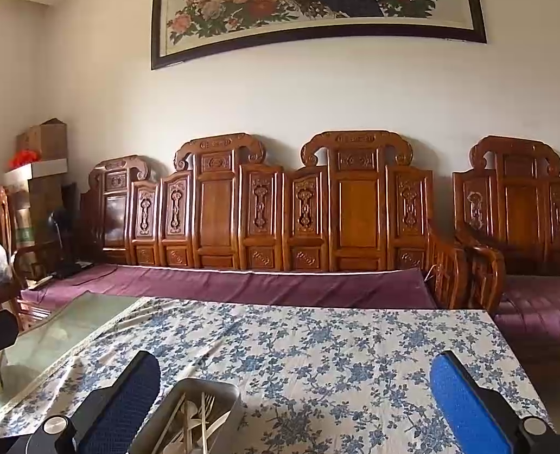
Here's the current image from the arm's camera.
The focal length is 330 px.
Query: Next: the point at [492, 214] or the point at [127, 73], which is closer to the camera?
Result: the point at [492, 214]
Query: From this vantage point, how far off is the point at [97, 336]? [centimeters]
Result: 79.0 centimetres
Query: Which is nearest the camera out of the point at [479, 375] and the point at [462, 292]?
Result: the point at [479, 375]
